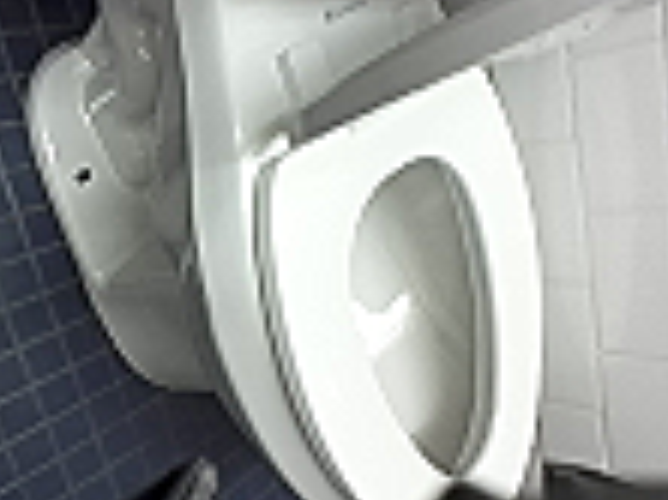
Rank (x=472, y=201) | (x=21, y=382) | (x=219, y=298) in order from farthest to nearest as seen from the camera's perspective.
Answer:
(x=21, y=382) → (x=472, y=201) → (x=219, y=298)

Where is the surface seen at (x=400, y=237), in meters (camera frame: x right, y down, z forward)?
(0.063, -0.011, 0.533)

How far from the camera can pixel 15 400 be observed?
1.974ft

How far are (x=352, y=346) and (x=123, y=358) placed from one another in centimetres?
43.7

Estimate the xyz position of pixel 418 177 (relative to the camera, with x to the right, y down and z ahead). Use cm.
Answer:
(7.5, -6.5, 50.7)

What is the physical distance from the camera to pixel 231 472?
83.5 cm

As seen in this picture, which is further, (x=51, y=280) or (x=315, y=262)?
(x=51, y=280)

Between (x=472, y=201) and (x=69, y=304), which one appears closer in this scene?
(x=472, y=201)

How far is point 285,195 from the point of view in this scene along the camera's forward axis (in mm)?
353

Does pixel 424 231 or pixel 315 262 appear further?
pixel 424 231

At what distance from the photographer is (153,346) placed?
25.99 inches

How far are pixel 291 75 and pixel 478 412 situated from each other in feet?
1.133

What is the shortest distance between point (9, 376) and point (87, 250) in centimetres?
17.7

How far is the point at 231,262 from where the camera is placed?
35.0 centimetres

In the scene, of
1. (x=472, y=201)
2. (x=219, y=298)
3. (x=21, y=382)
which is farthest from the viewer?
(x=21, y=382)

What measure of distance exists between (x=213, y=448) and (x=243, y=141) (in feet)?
2.023

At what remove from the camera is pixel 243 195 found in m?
0.344

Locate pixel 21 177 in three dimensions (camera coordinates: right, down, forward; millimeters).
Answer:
(-375, -87, 614)

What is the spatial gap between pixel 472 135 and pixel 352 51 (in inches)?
5.80

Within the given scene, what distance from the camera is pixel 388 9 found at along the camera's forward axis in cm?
44.8

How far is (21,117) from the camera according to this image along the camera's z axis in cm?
61.7

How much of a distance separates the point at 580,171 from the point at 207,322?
473 millimetres

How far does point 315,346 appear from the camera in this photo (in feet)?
1.217
